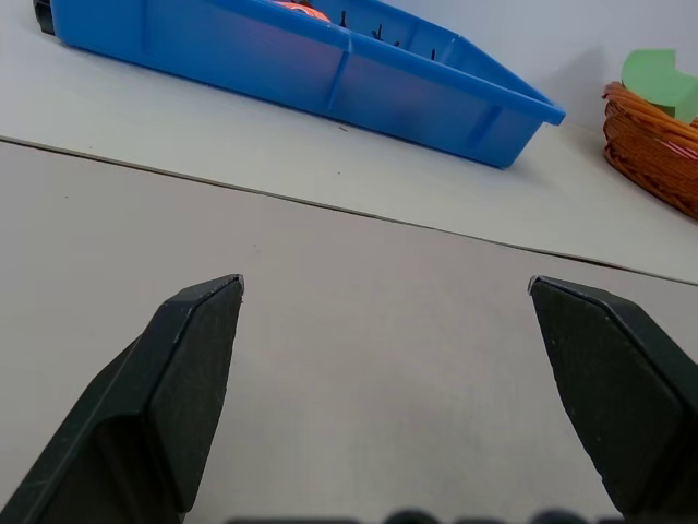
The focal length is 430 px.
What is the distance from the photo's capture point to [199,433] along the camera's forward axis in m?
0.073

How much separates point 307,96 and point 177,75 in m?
0.082

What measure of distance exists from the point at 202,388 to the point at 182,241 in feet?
0.302

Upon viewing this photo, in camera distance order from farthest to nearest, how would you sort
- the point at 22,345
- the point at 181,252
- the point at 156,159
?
the point at 156,159 > the point at 181,252 > the point at 22,345

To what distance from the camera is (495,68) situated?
0.408 metres

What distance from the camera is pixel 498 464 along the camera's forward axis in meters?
0.126

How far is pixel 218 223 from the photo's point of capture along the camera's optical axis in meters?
0.171

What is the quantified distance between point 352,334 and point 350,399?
2.6 centimetres

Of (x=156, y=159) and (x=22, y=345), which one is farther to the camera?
(x=156, y=159)

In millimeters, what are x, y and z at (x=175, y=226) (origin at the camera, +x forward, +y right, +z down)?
(160, -64, -14)

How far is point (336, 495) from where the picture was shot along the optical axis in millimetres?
106

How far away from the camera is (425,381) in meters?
0.143

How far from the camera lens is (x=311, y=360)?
13.3 centimetres

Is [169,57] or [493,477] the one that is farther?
[169,57]

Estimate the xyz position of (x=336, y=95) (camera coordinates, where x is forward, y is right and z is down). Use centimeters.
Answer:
(29.2, -0.8, -11.4)

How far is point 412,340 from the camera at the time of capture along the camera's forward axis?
0.157 meters

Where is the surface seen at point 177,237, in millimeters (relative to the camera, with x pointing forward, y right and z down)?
(155, -62, -9)

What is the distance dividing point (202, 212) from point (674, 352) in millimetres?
156

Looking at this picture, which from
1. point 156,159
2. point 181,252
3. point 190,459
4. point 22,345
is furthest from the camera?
point 156,159

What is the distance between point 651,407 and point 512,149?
1.038 feet

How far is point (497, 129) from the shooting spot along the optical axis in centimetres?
33.1

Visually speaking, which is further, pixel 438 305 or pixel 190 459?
pixel 438 305

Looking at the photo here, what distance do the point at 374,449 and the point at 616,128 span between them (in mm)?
503
